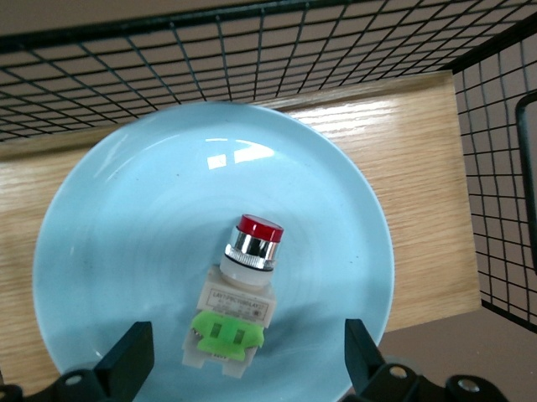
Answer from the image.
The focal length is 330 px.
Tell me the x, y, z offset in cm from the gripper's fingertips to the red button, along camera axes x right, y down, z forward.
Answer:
(0.3, -5.2, -0.5)
